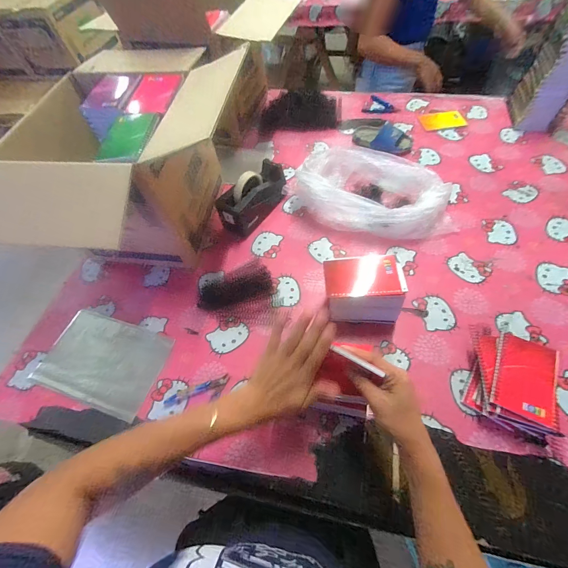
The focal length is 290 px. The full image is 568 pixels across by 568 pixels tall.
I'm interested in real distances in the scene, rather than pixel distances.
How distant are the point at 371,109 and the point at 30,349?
119.8 centimetres

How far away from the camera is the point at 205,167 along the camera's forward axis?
0.724 meters

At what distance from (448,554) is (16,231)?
31.98 inches

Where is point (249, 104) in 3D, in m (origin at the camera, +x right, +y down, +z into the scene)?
(-0.114, -0.597, 0.973)

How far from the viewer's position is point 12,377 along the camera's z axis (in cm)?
60.3

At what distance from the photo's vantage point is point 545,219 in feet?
2.356

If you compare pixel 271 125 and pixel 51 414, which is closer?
pixel 51 414

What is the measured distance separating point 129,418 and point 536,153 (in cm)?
122.8

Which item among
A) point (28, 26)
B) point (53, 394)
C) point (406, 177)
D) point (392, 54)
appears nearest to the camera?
point (53, 394)

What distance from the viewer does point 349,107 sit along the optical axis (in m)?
1.037

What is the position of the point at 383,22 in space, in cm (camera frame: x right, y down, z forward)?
(37.0, -97.3, 109.0)

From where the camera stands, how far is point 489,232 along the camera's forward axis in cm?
71.0

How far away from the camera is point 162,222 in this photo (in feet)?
1.885

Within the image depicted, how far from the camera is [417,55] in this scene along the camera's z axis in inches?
44.99

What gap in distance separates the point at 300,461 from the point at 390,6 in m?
1.470

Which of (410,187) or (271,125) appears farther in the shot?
(271,125)

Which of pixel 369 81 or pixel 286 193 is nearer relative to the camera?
pixel 286 193

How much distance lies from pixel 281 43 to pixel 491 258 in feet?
7.923

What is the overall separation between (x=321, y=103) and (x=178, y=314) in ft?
2.950

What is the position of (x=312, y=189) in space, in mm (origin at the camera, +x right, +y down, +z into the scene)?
(66, -221, 683)

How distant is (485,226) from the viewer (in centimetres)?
72.1

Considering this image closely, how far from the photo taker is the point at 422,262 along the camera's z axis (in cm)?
67.4

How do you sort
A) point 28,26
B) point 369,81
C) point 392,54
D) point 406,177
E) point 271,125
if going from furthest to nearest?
point 28,26, point 369,81, point 392,54, point 271,125, point 406,177
